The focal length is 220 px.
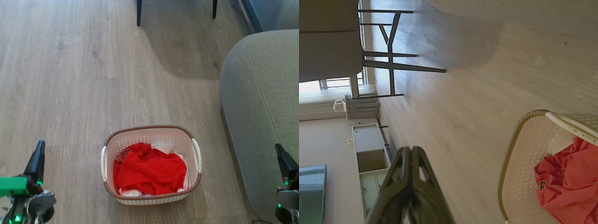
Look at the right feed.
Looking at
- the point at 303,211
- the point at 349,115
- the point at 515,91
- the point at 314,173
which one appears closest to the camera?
the point at 515,91

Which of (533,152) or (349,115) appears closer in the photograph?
(533,152)

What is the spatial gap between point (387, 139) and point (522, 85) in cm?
280.5

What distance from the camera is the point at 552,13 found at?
20.0cm

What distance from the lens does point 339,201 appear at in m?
2.215

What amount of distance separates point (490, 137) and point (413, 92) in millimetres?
1035

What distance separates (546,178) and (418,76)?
1208mm

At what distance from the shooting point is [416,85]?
1645 millimetres

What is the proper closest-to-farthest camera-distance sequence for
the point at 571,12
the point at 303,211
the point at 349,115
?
the point at 571,12 → the point at 303,211 → the point at 349,115

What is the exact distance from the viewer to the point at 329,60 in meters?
0.859

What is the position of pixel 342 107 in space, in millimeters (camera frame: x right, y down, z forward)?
(-1799, -76, 3504)

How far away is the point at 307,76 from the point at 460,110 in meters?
0.691

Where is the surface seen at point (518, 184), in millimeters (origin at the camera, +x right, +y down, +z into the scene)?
(164, 174, 555)

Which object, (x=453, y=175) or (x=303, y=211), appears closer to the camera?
(x=453, y=175)

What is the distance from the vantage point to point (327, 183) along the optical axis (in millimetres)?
2396

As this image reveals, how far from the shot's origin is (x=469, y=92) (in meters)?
0.956

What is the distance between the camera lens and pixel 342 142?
3100 mm

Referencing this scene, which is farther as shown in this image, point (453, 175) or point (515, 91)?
point (453, 175)

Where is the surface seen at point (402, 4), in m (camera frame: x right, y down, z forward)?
(-0.370, -0.870, 1.747)

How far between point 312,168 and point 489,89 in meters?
2.594

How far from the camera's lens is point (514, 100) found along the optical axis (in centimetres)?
71.8

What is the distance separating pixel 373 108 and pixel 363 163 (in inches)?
50.62

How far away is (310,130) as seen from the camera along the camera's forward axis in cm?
327.0
